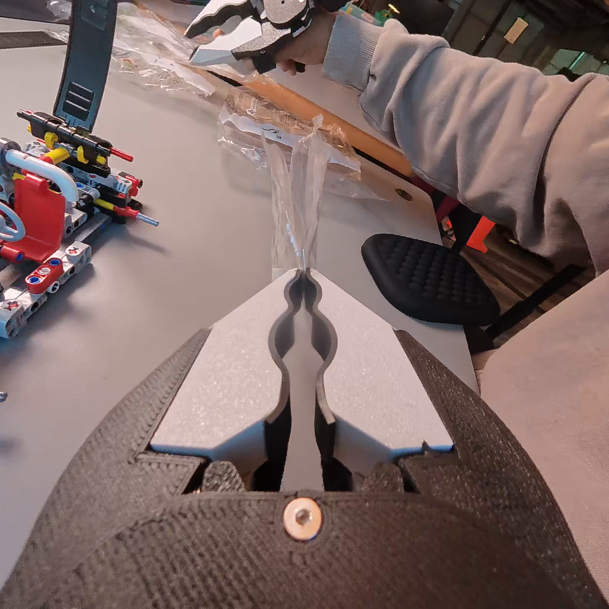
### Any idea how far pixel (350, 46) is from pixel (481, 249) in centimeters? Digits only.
260.5

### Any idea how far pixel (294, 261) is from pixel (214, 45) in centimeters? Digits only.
37.2

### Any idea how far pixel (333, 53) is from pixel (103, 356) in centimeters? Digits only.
41.7

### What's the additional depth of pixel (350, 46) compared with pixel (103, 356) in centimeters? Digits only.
19.4

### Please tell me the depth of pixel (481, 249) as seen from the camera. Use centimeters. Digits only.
257.4

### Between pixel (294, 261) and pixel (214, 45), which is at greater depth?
pixel (214, 45)

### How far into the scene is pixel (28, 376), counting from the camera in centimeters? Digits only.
15.9

